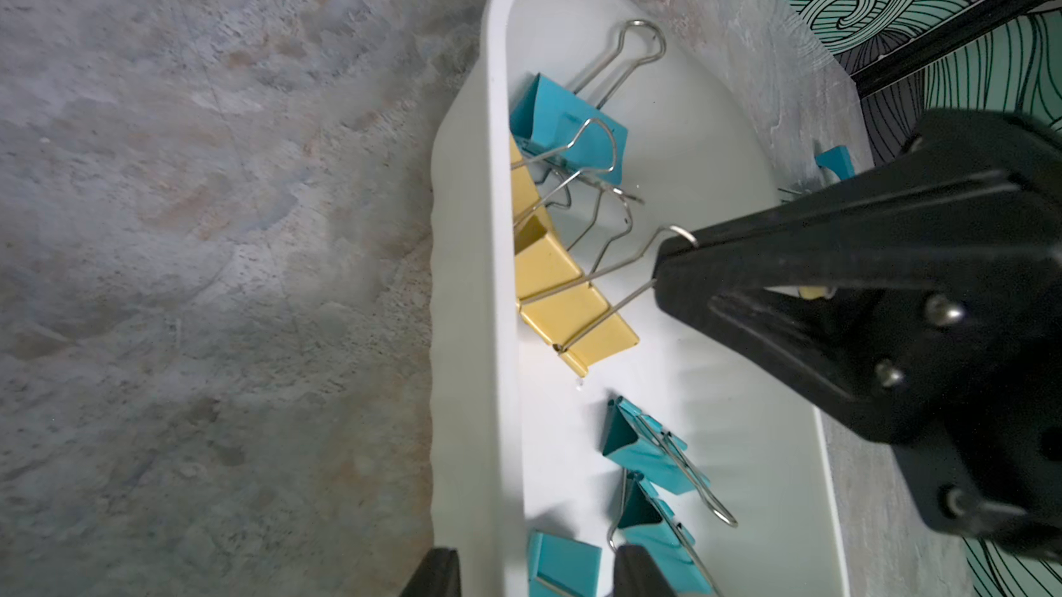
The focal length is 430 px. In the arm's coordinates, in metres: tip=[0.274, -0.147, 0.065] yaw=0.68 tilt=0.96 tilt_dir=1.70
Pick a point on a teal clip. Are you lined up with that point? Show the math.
Teal clip: at (565, 596)
Where the gripper would land if lowered straight down: (439, 539)
Gap right in the image ≈ 0.038 m
Gap up in the image ≈ -0.018 m
Image right, in the arm's axes = (cos(yaw), sin(yaw)) = (cos(0.68), sin(0.68)) = (0.778, 0.629)
Image up, in the arm's axes = (-sin(yaw), cos(yaw)) = (-0.629, 0.778)
Move = gap right × image right + gap up × image up = 0.038 × (0.778, 0.629) + (-0.018) × (-0.629, 0.778) = (0.041, 0.010) m
Goal = tip + move = (0.274, -0.147) + (0.041, 0.010) = (0.315, -0.137) m
Distance to move = √(0.041² + 0.010²) = 0.042 m
Lined up (within 0.02 m)? 0.042 ≥ 0.02, so no
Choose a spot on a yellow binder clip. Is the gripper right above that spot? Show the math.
Yellow binder clip: at (584, 326)
Where the gripper would land if lowered straight down: (439, 539)
Gap right in the image ≈ 0.052 m
Gap up in the image ≈ 0.071 m
Image right, in the arm's axes = (cos(yaw), sin(yaw)) = (cos(0.68), sin(0.68)) = (0.778, 0.629)
Image up, in the arm's axes = (-sin(yaw), cos(yaw)) = (-0.629, 0.778)
Move = gap right × image right + gap up × image up = 0.052 × (0.778, 0.629) + 0.071 × (-0.629, 0.778) = (-0.004, 0.088) m
Goal = tip + move = (0.274, -0.147) + (-0.004, 0.088) = (0.270, -0.059) m
Distance to move = √((-0.004)² + 0.088²) = 0.088 m
Lined up (within 0.02 m)? 0.088 ≥ 0.02, so no
